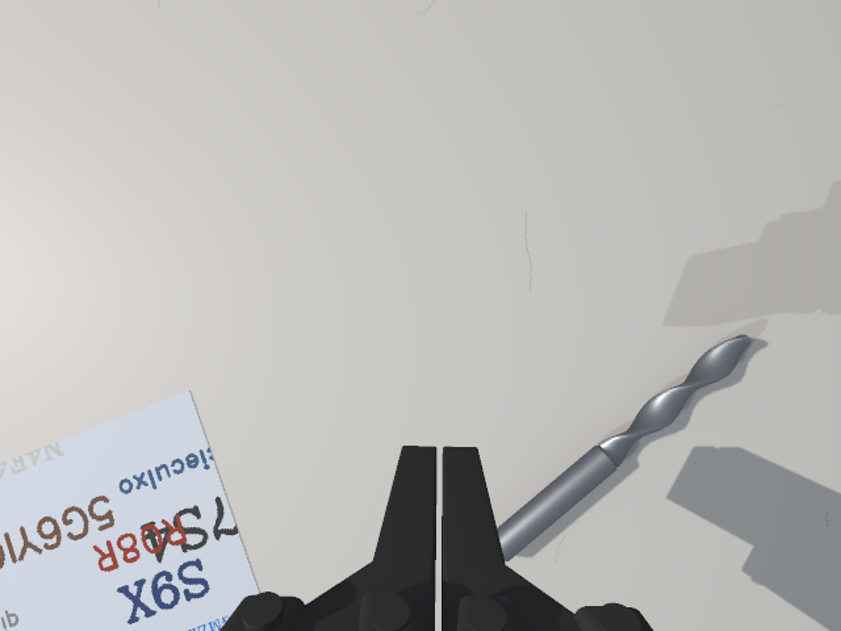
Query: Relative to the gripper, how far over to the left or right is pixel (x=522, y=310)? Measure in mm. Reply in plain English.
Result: Taken left-right from the claw, pixel (x=522, y=310) is located 28 mm to the right.
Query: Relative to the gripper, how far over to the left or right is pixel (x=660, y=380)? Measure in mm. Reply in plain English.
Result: Taken left-right from the claw, pixel (x=660, y=380) is located 74 mm to the right.
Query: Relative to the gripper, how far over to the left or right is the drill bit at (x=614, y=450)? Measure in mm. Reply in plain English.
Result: Taken left-right from the claw, the drill bit at (x=614, y=450) is located 56 mm to the right.
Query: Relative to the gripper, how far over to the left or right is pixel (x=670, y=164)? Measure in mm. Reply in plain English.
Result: Taken left-right from the claw, pixel (x=670, y=164) is located 79 mm to the right.
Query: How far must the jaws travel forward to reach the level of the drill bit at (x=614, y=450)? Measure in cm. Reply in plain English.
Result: Measured along the approach axis, the fingertips are short of the drill bit at (x=614, y=450) by 5.7 cm.
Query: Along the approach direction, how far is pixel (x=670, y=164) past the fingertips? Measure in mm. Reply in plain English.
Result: For the fingertips to be even with pixel (x=670, y=164), the arm must advance 101 mm.
